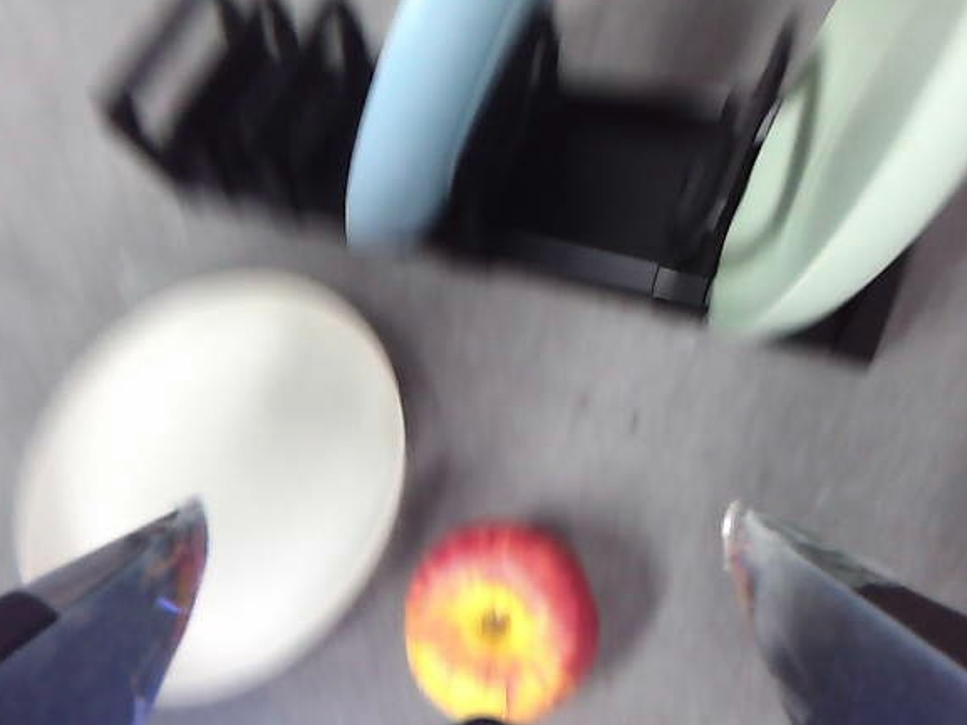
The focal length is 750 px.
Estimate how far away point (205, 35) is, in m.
0.53
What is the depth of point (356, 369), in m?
0.36
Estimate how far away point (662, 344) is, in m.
0.35
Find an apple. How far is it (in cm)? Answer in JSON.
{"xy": [501, 610], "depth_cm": 25.8}
